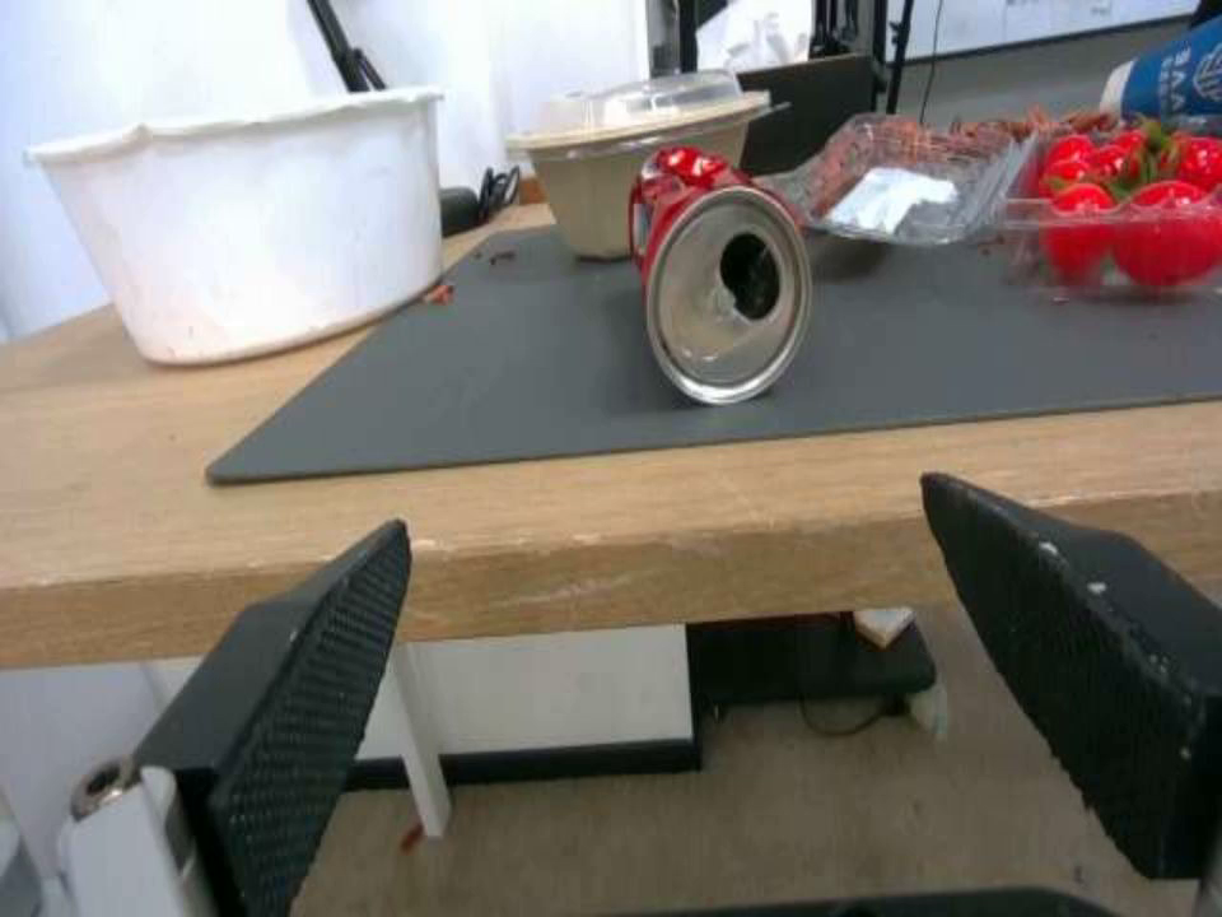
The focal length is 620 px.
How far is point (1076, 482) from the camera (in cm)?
15.2
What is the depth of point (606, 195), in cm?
37.8
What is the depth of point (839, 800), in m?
0.989
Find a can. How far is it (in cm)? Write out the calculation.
Pixel: (719, 246)
Edges: (645, 286), (806, 254)
Apparent size = sqrt((806 - 645)**2 + (286 - 254)**2) = 164 px
Actual size ~ 5.1 cm
Depth = focal length * actual size / apparent size = 620 * 5.1 / 164 = 19.3 cm
